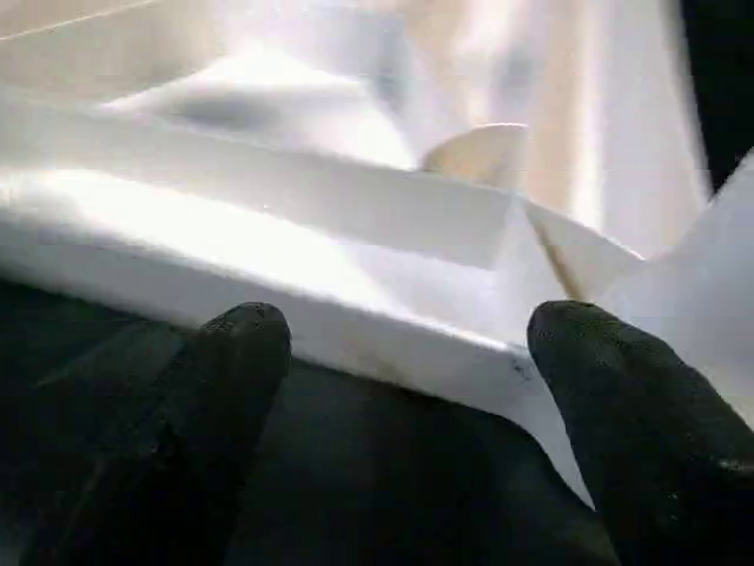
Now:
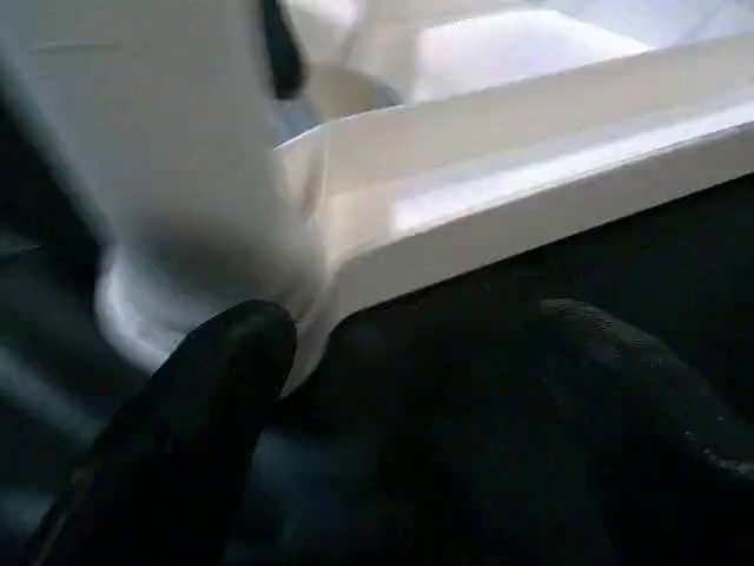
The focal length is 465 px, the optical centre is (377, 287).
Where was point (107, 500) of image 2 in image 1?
on the gripper
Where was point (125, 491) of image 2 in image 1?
on the gripper
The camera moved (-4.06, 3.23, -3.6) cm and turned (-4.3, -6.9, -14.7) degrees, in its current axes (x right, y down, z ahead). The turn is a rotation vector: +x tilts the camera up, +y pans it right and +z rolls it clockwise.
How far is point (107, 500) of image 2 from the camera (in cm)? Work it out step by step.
Match in image 1: it moves with the camera, so can't triangulate
Depth by eye ≈ 5.7 cm
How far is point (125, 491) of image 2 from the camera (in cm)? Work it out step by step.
Match in image 1: it moves with the camera, so can't triangulate
Depth by eye ≈ 5.9 cm
